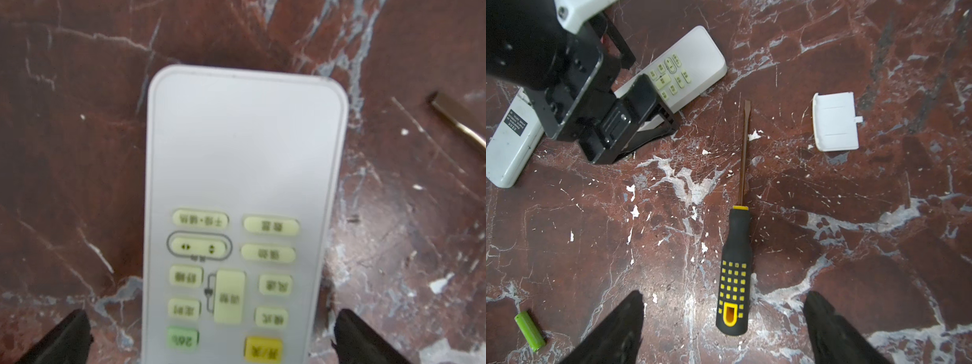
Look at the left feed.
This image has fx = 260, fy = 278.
**Question:** Looking at the image, is the white remote control located at 244,184 situated on the gripper's left or right?
A) right
B) left
**Answer:** A

**Question:** Report the distance the white remote control located at 244,184 lies ahead of the fingertips along the gripper's heading.
**Answer:** 7 millimeters

**Question:** From the hand camera, give the white remote control located at 244,184's vertical offset from the gripper centerline.
A) down by 50 millimeters
B) up by 50 millimeters
**Answer:** B

